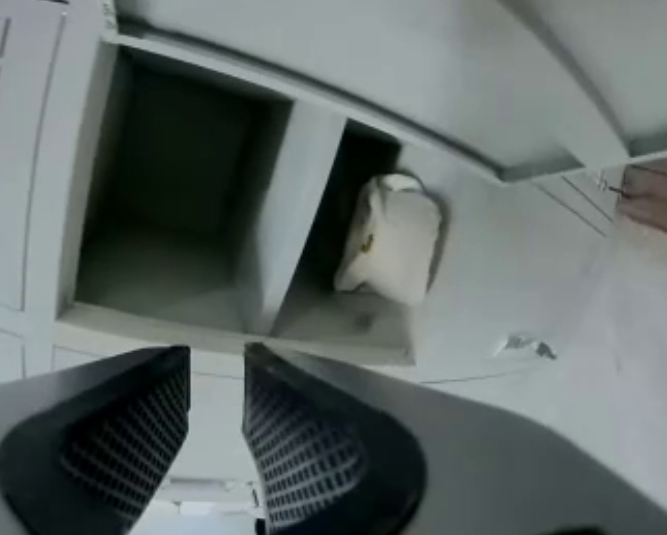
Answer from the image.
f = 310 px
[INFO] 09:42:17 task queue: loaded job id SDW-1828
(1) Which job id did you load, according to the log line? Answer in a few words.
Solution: SDW-1828
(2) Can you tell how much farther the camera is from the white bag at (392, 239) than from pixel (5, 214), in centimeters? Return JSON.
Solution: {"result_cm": 29.4}
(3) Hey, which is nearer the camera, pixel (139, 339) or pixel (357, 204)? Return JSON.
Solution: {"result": "pixel (139, 339)"}
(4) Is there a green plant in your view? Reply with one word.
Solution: No
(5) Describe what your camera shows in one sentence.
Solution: Two dark gripper fingers point toward pale open compartments, one empty and the other holding a crumpled white object.
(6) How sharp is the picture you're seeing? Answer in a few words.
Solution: Rather soft and blurry
